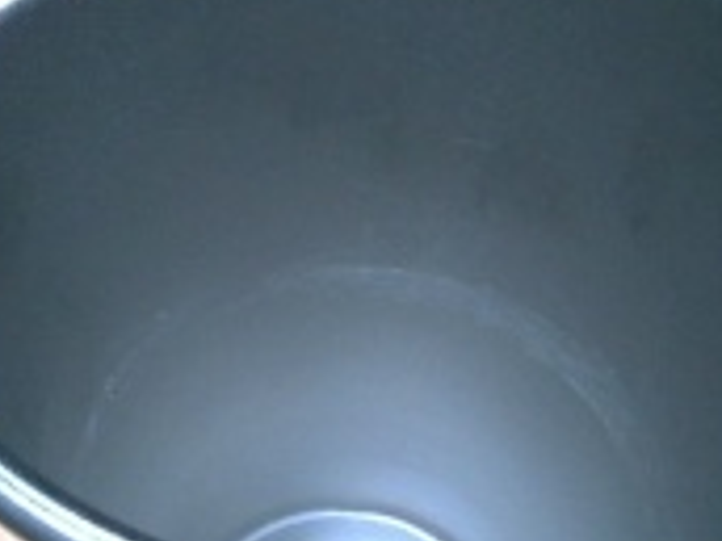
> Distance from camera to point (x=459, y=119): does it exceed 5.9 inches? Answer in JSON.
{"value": false}
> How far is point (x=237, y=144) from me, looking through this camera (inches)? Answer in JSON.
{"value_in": 4.1}
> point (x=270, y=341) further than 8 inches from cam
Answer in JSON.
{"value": false}
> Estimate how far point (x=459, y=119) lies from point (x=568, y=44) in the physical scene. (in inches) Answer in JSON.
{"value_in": 0.6}
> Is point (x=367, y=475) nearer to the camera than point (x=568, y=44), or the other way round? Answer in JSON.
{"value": "point (x=568, y=44)"}
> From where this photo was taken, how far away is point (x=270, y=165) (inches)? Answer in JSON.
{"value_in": 4.2}
